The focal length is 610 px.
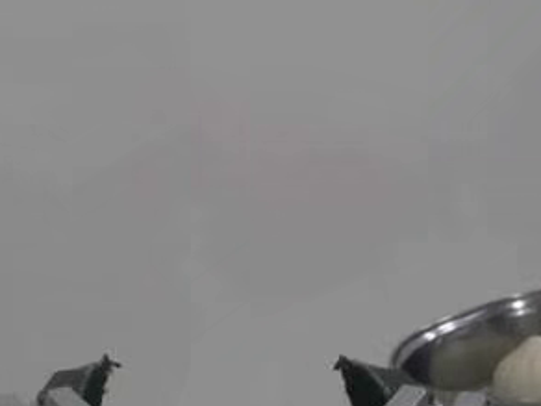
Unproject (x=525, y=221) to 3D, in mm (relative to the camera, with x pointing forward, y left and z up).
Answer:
(743, -290, -23)

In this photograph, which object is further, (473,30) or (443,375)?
(473,30)

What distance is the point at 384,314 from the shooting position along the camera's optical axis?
72.4 centimetres

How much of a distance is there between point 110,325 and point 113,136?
21.9 cm

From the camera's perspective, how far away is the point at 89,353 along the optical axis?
68.8 centimetres

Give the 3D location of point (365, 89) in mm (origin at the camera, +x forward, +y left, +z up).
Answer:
(710, -104, 126)

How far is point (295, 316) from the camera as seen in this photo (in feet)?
2.333

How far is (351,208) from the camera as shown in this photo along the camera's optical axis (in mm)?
712

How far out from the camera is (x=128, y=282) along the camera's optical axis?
0.691 meters

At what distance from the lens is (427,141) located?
2.384ft

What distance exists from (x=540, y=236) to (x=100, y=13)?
1.851ft

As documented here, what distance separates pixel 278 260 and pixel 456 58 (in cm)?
30.4

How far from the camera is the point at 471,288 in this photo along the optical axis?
74.5 centimetres

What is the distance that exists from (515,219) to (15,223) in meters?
0.581

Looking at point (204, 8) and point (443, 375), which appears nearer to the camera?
point (443, 375)

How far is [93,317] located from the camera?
0.688 metres

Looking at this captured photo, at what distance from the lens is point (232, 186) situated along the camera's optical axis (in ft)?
2.289

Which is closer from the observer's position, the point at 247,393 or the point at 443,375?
the point at 443,375

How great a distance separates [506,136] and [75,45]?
1.647 feet

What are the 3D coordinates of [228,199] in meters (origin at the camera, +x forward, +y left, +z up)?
(0.698, 0.050, 0.004)

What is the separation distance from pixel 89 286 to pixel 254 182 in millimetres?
226
